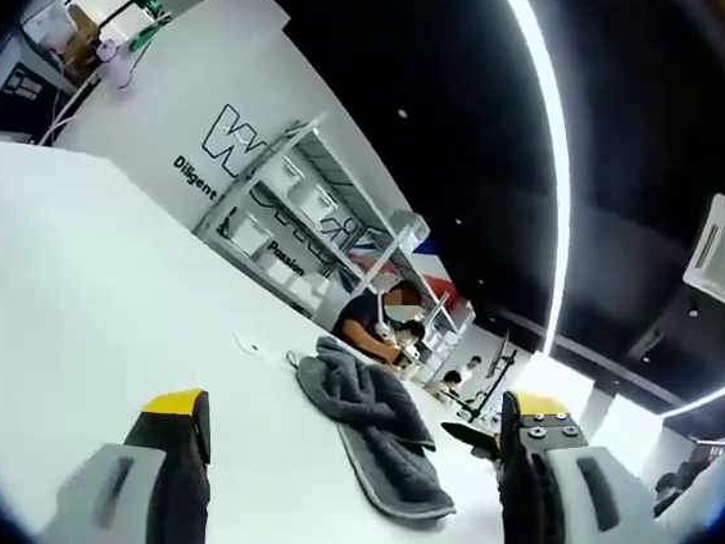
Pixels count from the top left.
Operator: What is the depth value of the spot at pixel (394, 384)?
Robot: Looks like 0.386 m.
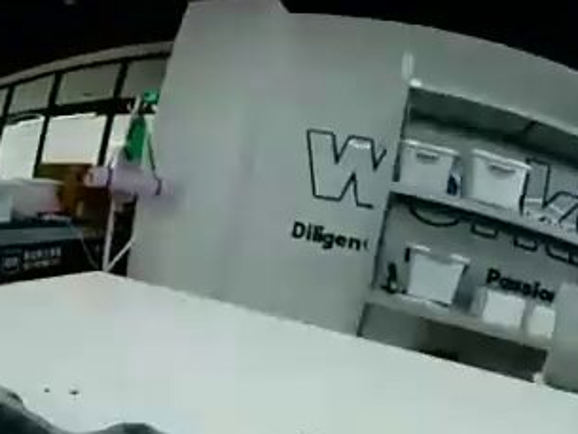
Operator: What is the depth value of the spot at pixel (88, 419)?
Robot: Looks like 0.336 m.
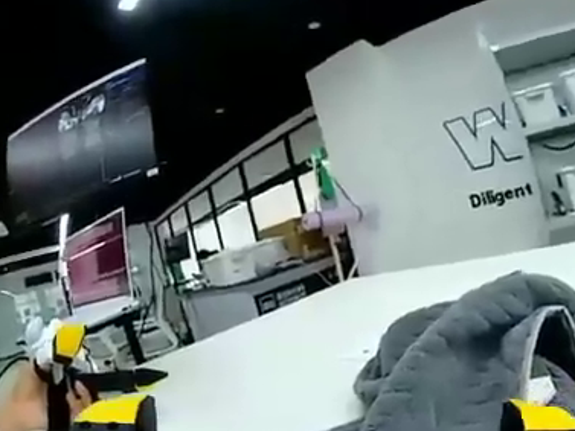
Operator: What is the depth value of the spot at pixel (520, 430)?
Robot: Looks like 0.059 m.
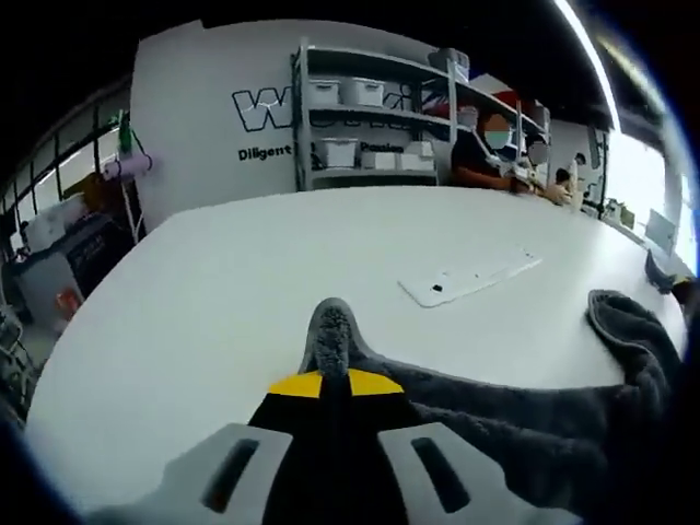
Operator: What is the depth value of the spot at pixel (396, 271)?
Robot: Looks like 0.252 m.
